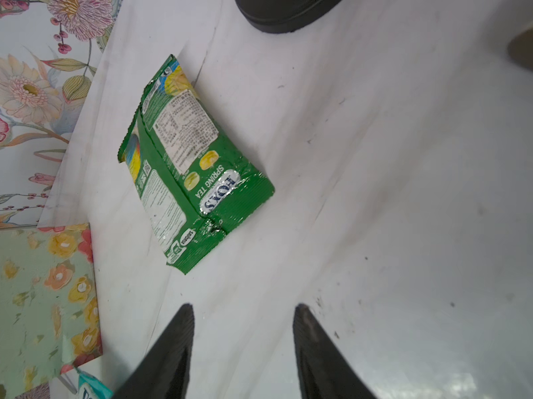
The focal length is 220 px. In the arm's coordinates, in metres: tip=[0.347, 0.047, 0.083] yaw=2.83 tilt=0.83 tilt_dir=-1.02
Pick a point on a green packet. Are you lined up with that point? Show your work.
Green packet: at (201, 187)
Going straight down, the gripper lands at: (305, 272)
Gap right in the image ≈ -0.077 m
Gap up in the image ≈ 0.055 m
Image right, in the arm's axes = (cos(yaw), sin(yaw)) = (cos(2.83), sin(2.83)) = (-0.952, 0.307)
Image up, in the arm's axes = (-sin(yaw), cos(yaw)) = (-0.307, -0.952)
Move = gap right · image right + gap up · image up = -0.077 · (-0.952, 0.307) + 0.055 · (-0.307, -0.952) = (0.056, -0.076) m
New position = tip + move = (0.347, 0.047) + (0.056, -0.076) = (0.403, -0.029) m
Distance to move = √(0.056² + (-0.076)²) = 0.094 m
Lined up (within 0.02 m)? 0.094 ≥ 0.02, so no
